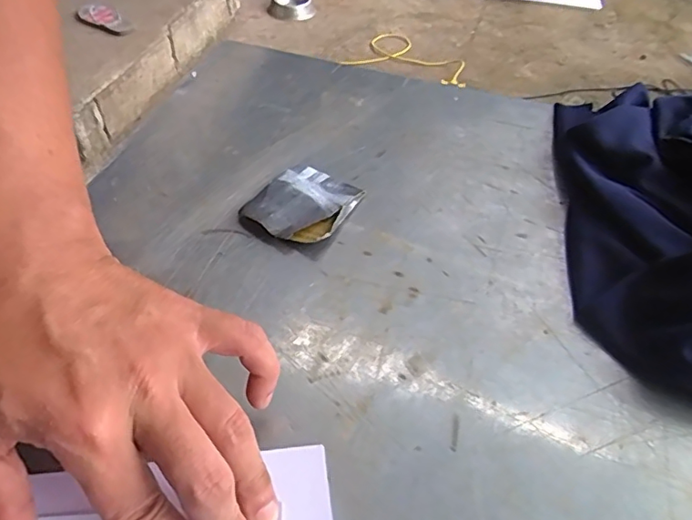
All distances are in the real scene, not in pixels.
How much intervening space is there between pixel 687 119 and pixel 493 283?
0.649ft

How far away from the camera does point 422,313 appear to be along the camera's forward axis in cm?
31.6

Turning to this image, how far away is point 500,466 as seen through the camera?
0.264 meters

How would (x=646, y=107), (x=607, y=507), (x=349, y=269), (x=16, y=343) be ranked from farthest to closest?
(x=646, y=107) → (x=349, y=269) → (x=607, y=507) → (x=16, y=343)

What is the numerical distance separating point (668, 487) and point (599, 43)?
223.1cm

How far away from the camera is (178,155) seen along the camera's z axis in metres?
0.400

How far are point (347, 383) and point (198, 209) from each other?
16.1 cm

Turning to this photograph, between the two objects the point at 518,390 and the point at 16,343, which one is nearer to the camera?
the point at 16,343

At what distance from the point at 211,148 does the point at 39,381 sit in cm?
24.9

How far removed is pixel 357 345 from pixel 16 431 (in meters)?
0.164

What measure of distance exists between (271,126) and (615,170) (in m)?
0.251

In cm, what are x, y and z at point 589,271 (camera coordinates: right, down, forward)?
(15.1, 0.7, 34.3)

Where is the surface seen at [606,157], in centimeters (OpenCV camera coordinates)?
(18.0, -7.1, 37.9)

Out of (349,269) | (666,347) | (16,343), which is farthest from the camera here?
(349,269)

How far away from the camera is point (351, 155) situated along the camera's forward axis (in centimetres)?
40.8

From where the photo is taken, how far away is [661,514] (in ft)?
0.834

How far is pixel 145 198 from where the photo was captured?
0.367 meters

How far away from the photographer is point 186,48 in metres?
1.861

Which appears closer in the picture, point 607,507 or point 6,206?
point 6,206

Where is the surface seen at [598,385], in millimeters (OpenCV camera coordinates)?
(133, 66, 295)

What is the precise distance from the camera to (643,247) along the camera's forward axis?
0.333 metres

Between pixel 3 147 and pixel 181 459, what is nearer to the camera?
pixel 181 459

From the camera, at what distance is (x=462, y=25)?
2.205 meters
